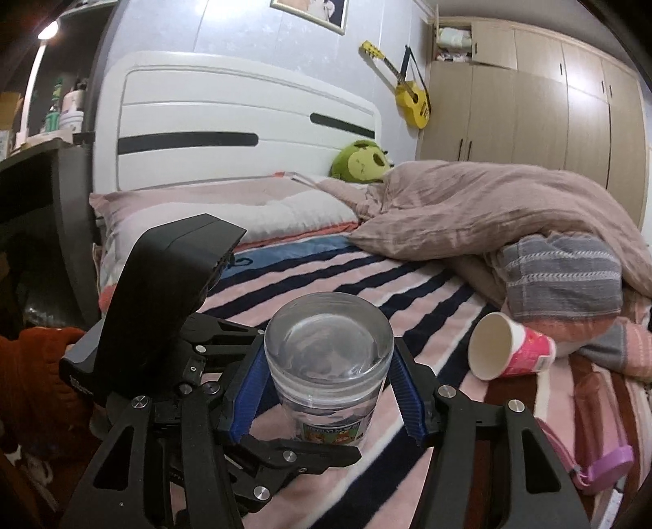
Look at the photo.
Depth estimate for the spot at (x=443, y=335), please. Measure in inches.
13.0 in
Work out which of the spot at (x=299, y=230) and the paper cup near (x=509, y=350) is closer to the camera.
the paper cup near (x=509, y=350)
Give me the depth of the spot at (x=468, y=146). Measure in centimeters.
161.5 cm
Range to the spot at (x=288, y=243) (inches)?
22.3 in
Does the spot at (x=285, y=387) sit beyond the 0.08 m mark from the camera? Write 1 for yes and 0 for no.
1
